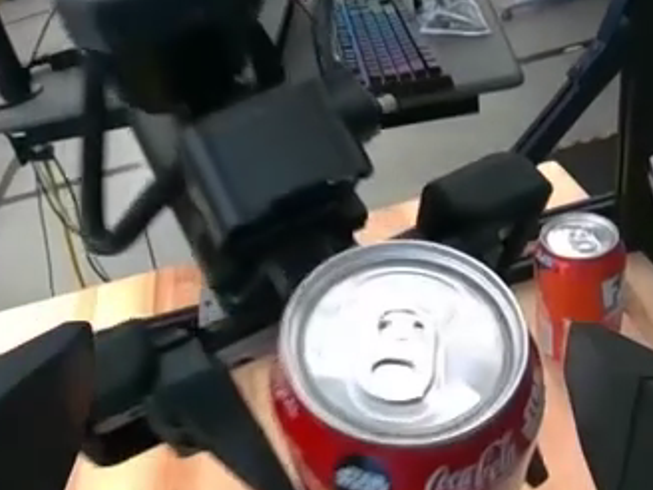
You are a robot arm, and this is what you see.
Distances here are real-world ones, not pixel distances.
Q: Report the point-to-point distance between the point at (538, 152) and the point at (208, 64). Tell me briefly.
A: They're about 424 mm apart.
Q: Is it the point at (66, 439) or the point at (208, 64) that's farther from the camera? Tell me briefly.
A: The point at (208, 64) is farther.
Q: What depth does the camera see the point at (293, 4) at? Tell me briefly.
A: I'd estimate 1126 mm.
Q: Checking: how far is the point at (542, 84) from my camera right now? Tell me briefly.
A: 2664 mm from the camera.
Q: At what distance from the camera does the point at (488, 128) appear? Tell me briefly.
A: The camera is 2473 mm from the point at (488, 128).
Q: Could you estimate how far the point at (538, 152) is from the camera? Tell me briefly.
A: 566 mm from the camera.
